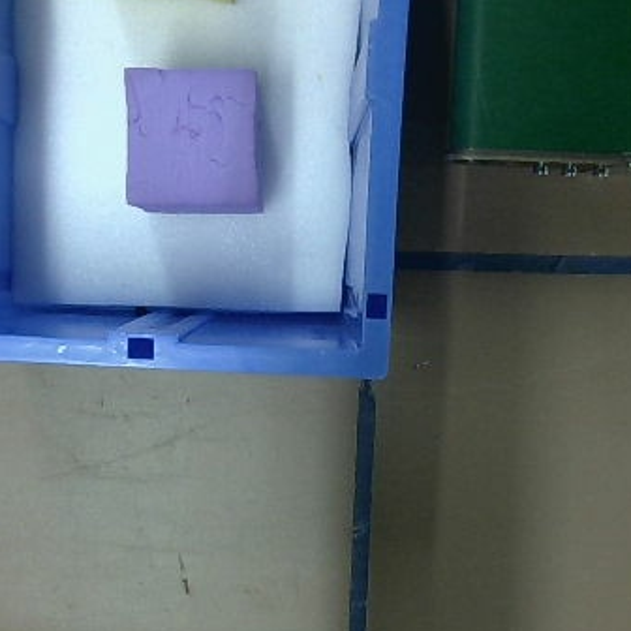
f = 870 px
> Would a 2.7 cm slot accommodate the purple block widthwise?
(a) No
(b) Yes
a
